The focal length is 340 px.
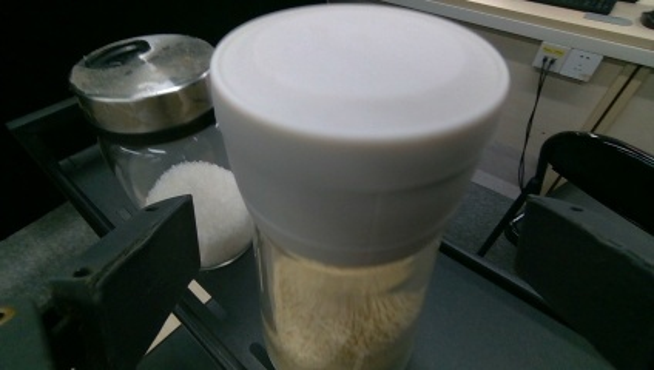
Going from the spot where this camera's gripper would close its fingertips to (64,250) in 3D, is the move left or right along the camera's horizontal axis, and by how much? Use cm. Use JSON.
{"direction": "left", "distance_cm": 104.6}

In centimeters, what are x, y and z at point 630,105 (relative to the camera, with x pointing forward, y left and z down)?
(158.2, -144.2, -37.6)

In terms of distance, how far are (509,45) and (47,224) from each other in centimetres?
229.4

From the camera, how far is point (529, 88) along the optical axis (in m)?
1.768

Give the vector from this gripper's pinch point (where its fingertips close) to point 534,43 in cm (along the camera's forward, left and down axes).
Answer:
(152.3, -101.4, -69.9)

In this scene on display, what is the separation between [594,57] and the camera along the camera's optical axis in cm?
151.8

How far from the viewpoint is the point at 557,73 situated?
1656 mm

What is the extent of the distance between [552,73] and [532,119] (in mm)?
271

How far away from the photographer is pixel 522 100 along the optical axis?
182.4 cm

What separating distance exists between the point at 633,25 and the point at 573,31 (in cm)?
36.3

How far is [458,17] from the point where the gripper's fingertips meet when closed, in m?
1.941

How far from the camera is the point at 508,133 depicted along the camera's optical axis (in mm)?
1952

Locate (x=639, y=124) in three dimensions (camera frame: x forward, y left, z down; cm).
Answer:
(160.7, -150.9, -29.2)

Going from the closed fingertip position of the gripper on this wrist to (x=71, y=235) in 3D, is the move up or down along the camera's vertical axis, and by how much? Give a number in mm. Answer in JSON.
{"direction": "down", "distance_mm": 200}

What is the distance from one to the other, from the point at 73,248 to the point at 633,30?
8.643 feet

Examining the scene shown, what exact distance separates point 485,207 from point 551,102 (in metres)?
0.715

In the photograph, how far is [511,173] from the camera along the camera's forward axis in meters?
1.769

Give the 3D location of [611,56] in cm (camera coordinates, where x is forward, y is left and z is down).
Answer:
(149.9, -128.3, -57.9)

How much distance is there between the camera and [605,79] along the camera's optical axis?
1576mm

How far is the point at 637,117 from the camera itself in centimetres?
159.5

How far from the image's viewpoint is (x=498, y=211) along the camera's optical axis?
1577 mm

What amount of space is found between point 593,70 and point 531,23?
35.5 cm
